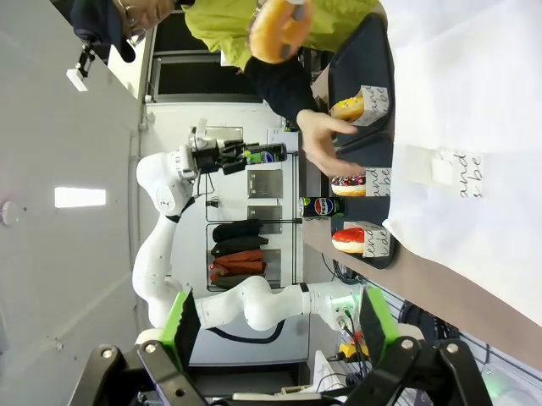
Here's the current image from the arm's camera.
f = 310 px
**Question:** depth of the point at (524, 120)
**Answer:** about 22.0 centimetres

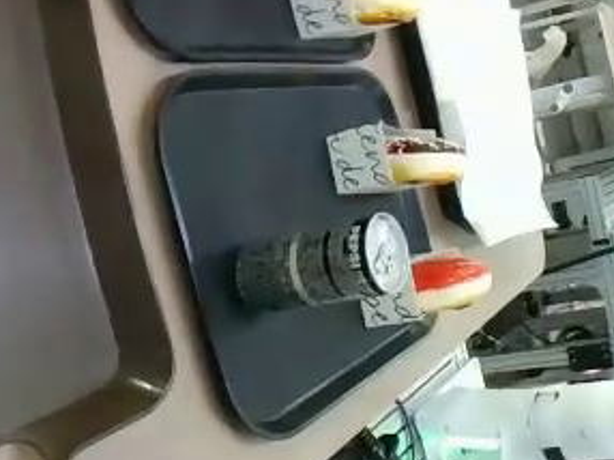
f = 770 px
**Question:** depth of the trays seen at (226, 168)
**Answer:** about 55.5 centimetres

